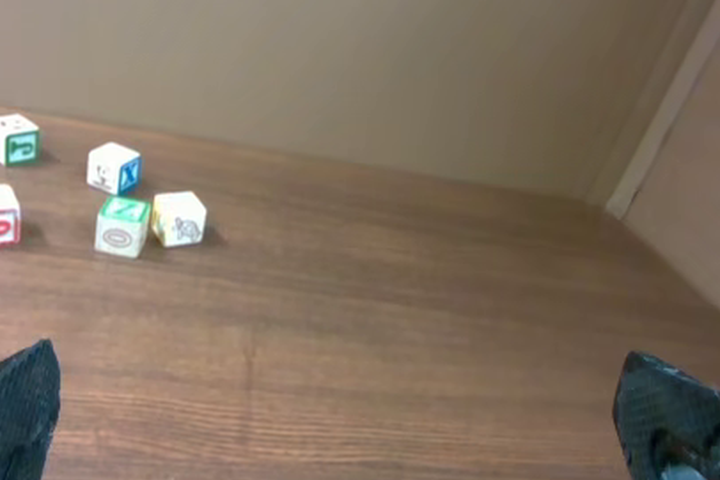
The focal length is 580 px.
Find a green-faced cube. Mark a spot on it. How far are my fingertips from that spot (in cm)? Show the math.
Where the fingertips would meet: at (337, 379), depth ≈ 9.5 cm
Green-faced cube: at (125, 213), depth ≈ 40.4 cm
Ahead = object depth − fingertip depth = 40.4 − 9.5 = 30.9 cm
Right of the fingertips ≈ -15.0 cm
Down from the fingertips ≈ -0.3 cm
Straight-line distance = √(ahead² + right² + down²) = √(30.9² + (-15.0)² + (-0.3)²) = 34.3 cm
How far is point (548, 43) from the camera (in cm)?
64.4
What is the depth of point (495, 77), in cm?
65.1
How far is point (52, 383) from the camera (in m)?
0.09
